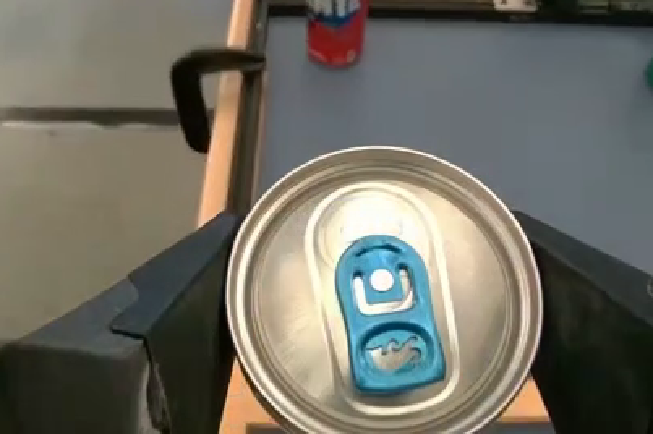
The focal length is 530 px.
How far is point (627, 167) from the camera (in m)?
0.542
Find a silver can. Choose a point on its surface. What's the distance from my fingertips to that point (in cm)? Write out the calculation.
Where the fingertips would meet: at (374, 239), depth: about 11.0 cm
Silver can: at (383, 282), depth: about 8.4 cm
Forward = object depth - fingertip depth = 8.4 - 11.0 = -2.6 cm
Right of the fingertips: about -0.1 cm
Down from the fingertips: about 0.2 cm
Total distance = sqrt(forward^2 + right^2 + down^2) = sqrt((-2.6)^2 + (-0.1)^2 + 0.2^2) = 2.6 cm
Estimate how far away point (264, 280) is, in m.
0.087
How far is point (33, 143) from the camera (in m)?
1.505
